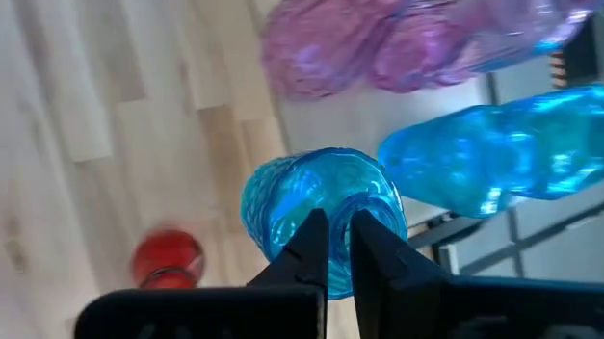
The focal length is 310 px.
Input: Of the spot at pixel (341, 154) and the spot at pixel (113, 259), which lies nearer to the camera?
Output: spot at pixel (341, 154)
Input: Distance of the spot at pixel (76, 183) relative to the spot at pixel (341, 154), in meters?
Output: 0.293
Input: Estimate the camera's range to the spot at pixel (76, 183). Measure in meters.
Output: 0.301
